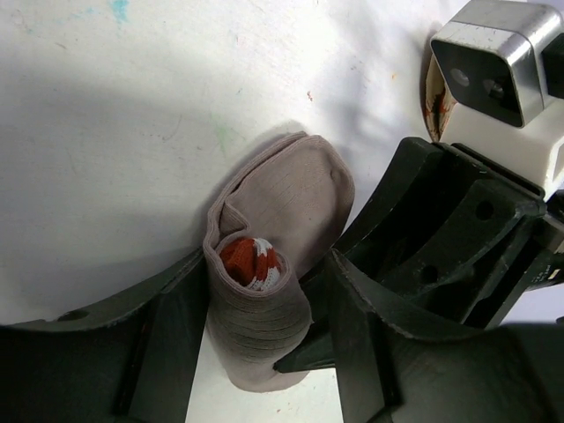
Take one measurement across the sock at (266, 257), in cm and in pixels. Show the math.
Real size ~ 12.5 cm
Opposite edges: (233, 382), (300, 132)
Size in pixels = sqrt((300 - 233)**2 + (382 - 132)**2) = 259 px
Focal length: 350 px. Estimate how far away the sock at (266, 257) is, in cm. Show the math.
Distance from the camera = focal length * real size / size in pixels = 350 * 12.5 / 259 = 16.9 cm
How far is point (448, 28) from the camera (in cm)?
13.8
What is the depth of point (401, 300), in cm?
9.0
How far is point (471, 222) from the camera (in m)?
0.133
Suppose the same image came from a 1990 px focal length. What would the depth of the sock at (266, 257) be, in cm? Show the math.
Distance from the camera = focal length * real size / size in pixels = 1990 * 12.5 / 259 = 96.0 cm
